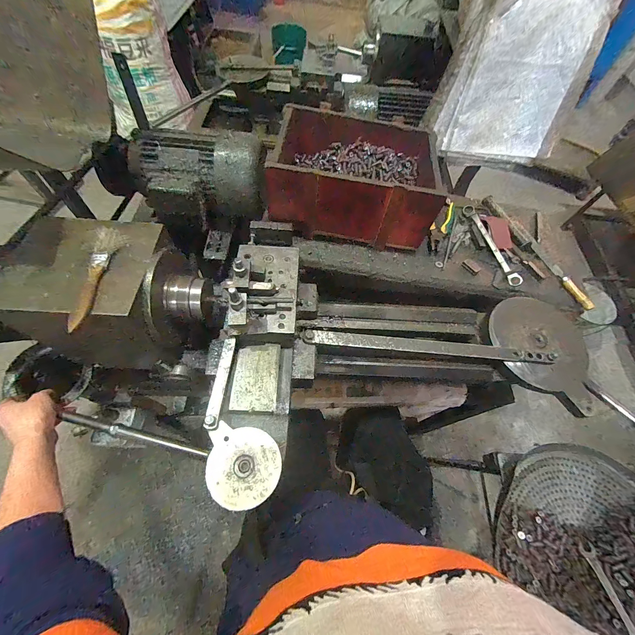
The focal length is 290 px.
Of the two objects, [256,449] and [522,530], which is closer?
[256,449]

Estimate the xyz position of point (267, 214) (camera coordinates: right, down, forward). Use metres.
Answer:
(-0.112, -0.231, 0.646)

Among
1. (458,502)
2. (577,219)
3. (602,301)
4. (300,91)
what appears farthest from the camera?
(577,219)

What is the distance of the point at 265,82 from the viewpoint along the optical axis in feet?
3.526

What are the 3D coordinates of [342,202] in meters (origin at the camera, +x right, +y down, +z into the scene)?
(0.055, -0.247, 0.616)

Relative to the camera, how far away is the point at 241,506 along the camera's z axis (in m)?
0.369

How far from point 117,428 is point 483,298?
0.741 metres

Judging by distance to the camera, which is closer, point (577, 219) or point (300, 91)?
point (300, 91)

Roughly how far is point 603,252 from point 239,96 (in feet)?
7.447

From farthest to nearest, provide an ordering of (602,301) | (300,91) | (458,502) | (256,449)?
(602,301) > (458,502) > (300,91) > (256,449)

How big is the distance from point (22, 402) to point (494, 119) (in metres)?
1.070

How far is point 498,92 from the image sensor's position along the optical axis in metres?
0.643

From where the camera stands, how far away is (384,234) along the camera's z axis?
0.645m

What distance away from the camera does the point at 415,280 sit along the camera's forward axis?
664 millimetres

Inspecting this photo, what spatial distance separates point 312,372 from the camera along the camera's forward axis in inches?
19.19

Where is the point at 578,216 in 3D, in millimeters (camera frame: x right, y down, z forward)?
(1826, -706, 2012)

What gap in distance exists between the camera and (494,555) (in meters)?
0.523

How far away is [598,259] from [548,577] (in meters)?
2.112

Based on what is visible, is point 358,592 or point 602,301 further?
point 602,301

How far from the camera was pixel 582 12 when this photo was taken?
55.8cm

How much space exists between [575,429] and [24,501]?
1768mm

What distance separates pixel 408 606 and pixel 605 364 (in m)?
2.012

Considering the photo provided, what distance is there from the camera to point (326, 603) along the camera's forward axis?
0.713ft
